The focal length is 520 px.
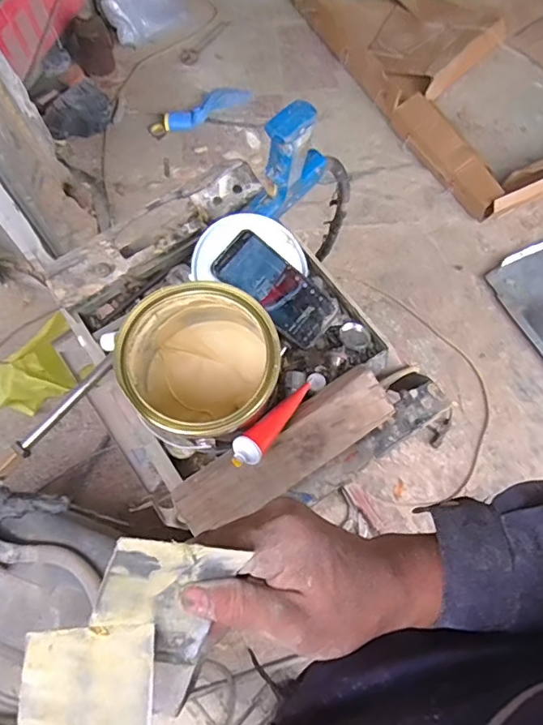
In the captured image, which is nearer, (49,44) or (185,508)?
(185,508)

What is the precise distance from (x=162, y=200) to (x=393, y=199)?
1267 millimetres

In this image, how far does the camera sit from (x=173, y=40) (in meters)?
2.121

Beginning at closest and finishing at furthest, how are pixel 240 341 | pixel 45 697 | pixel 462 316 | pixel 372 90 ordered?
pixel 45 697, pixel 240 341, pixel 462 316, pixel 372 90

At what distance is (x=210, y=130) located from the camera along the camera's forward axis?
1.944 meters

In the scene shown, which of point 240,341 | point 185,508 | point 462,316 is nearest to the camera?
point 185,508

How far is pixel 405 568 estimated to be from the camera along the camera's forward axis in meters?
0.325

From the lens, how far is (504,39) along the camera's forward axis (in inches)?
83.41

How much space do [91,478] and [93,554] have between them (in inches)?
17.97

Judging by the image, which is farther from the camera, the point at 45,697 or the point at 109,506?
the point at 109,506

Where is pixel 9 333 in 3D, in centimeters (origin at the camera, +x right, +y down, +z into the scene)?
(-82.7, -9.1, 163.4)

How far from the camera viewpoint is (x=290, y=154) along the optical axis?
2.033 ft

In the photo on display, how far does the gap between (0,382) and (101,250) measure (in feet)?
3.303

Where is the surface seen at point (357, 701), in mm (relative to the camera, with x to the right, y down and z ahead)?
(54, 213, 326)

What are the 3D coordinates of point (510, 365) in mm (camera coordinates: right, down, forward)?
(717, 9, 1557)

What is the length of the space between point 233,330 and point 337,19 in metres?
2.020

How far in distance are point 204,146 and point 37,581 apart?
154.0 centimetres

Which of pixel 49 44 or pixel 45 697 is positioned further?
pixel 49 44

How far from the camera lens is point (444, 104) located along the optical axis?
198.7 cm

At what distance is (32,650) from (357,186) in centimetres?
177.0

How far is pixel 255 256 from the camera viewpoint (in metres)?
0.654

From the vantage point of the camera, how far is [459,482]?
146.6 cm

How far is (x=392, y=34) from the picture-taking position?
2.085 m
